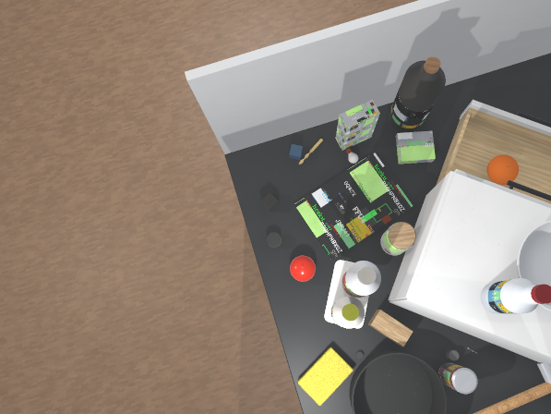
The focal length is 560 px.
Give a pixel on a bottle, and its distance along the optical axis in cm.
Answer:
(417, 94), 117.4 cm

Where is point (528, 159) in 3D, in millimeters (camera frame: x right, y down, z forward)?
(627, -118, 1366)

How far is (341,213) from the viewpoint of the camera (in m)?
1.366

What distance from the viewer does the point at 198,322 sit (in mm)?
2158

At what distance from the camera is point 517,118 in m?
1.279

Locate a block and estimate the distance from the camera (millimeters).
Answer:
[390,327], 1257 millimeters

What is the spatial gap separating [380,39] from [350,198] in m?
0.384

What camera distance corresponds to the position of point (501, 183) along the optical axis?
1.319 meters

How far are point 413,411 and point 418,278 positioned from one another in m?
0.375

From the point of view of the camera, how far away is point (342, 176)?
4.541 ft

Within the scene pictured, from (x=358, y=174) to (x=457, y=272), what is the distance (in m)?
0.387

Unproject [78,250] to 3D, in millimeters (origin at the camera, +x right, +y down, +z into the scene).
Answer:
(-778, 173, 2237)

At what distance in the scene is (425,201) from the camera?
4.371 feet

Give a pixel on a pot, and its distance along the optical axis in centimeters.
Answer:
(397, 403), 128.3 centimeters

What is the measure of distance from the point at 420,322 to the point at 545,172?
484 mm

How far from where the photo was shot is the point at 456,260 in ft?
3.613

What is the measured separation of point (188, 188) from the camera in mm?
2260

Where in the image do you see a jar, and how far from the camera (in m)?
[398, 238], 1.228 m
